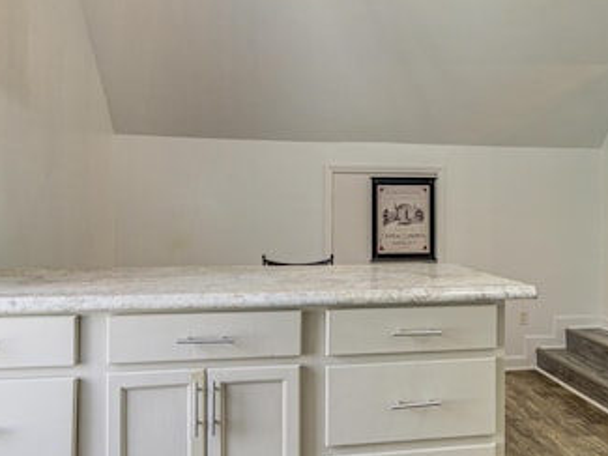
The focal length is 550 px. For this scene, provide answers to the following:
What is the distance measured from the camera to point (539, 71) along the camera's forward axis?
12.5 ft

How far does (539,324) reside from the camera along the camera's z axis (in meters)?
4.28

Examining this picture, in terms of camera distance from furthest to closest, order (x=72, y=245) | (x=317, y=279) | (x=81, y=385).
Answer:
1. (x=72, y=245)
2. (x=317, y=279)
3. (x=81, y=385)

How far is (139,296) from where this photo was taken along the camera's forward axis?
1617mm

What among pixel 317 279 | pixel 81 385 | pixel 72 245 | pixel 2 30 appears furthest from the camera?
pixel 72 245

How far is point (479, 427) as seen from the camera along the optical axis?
5.48 ft

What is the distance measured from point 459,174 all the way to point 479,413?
9.56 feet

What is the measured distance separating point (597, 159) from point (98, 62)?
12.4 feet

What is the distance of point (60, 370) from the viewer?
1621 millimetres

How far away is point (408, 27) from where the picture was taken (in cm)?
358

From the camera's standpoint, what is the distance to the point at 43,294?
1.64 meters

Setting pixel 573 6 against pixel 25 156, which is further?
pixel 573 6

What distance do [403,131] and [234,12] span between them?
147cm

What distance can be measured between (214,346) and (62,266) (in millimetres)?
1978

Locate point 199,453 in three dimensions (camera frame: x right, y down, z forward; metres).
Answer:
(-0.29, 0.65, 1.63)

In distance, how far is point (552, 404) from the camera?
3.39m

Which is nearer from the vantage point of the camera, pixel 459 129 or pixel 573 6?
pixel 573 6

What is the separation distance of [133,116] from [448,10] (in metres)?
2.27

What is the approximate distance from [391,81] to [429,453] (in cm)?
283

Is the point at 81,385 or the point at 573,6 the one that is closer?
the point at 81,385

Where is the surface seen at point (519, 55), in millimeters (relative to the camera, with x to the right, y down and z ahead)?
(1500, -1202, 3701)

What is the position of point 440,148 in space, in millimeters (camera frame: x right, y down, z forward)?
(1097, -631, 4301)

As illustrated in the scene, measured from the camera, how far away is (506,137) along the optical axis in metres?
4.22
